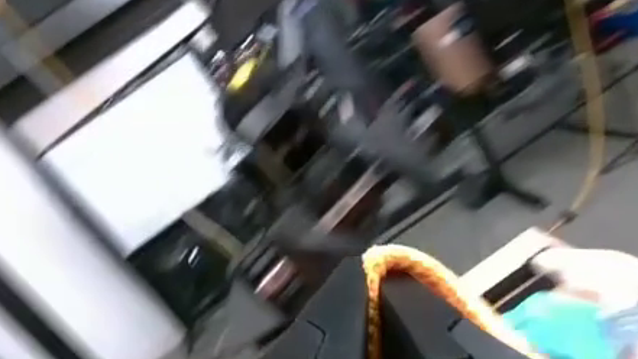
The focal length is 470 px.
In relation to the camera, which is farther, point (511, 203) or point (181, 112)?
point (181, 112)

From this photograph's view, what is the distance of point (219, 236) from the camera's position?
3.499m

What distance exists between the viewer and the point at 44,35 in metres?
3.339

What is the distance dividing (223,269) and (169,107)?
1.242m

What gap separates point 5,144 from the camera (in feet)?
10.537

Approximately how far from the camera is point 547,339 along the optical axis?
674 mm

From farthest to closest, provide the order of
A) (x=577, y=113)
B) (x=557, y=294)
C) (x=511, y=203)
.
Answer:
(x=577, y=113)
(x=511, y=203)
(x=557, y=294)

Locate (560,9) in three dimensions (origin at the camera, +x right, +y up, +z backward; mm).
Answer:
(1153, 810, -2248)

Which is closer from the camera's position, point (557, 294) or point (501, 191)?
point (557, 294)

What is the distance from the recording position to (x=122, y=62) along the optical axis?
11.295 feet

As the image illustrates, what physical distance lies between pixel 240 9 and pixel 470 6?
72.00 inches

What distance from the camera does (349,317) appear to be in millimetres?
74

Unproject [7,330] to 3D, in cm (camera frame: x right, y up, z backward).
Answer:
(-189.6, -92.3, -284.7)

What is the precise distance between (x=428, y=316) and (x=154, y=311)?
12.535 feet

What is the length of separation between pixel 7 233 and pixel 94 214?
561 millimetres

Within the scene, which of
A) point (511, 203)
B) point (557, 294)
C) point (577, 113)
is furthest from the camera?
point (577, 113)

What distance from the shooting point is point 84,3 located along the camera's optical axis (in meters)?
3.364

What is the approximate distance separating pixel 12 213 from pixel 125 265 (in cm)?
81.0

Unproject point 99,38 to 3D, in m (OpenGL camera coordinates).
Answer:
(-1.565, 1.001, -3.413)

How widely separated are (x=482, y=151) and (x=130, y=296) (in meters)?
2.685

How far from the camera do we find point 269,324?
3.791 feet

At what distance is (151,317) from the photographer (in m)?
3.545

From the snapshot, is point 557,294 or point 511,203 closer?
point 557,294
